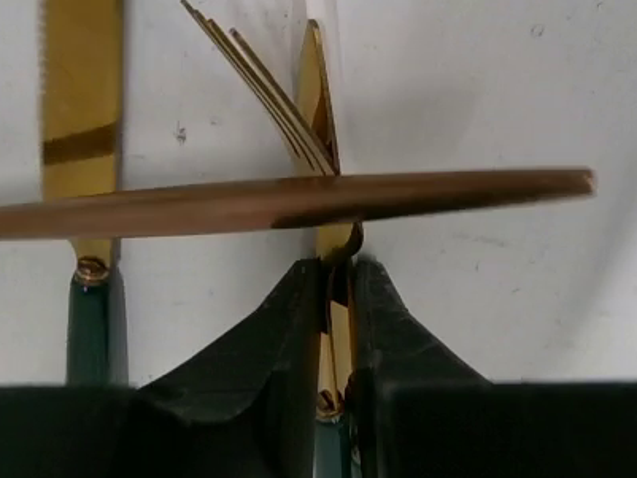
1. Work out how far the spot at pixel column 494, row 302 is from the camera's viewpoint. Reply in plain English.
The depth is 5.9 inches.
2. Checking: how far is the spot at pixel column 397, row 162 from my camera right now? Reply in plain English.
The depth is 5.0 inches.
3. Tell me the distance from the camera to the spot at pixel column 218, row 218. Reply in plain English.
Its depth is about 5.2 inches.
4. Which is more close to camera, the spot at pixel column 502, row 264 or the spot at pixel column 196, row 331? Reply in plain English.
The nearer one is the spot at pixel column 502, row 264.
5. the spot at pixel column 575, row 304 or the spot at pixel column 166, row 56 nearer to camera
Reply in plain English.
The nearer one is the spot at pixel column 166, row 56.
